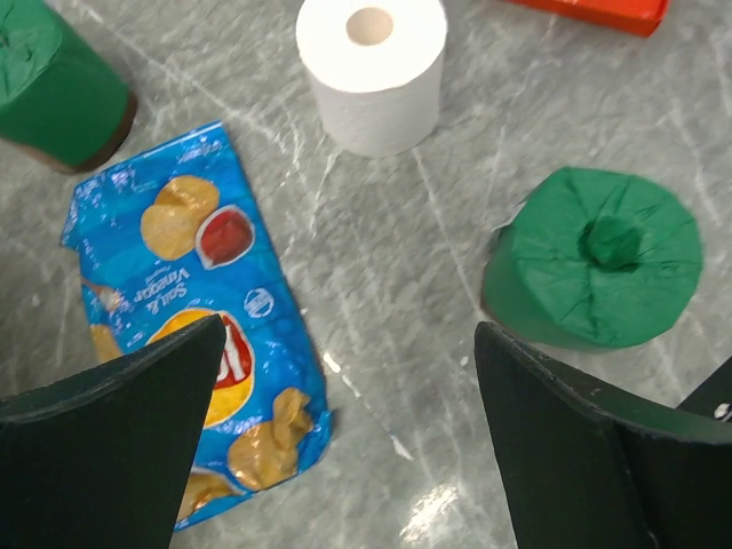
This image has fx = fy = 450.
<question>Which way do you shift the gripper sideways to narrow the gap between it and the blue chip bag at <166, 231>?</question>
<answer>left</answer>
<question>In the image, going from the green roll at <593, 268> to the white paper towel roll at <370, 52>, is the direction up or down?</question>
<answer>up</answer>
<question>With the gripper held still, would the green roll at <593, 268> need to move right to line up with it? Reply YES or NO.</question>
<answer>NO</answer>
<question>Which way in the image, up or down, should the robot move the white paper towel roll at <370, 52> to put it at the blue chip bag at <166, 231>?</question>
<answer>down</answer>
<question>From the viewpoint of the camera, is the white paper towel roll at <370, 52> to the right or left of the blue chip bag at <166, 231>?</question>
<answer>right</answer>
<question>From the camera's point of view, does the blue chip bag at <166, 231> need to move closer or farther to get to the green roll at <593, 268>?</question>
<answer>closer</answer>
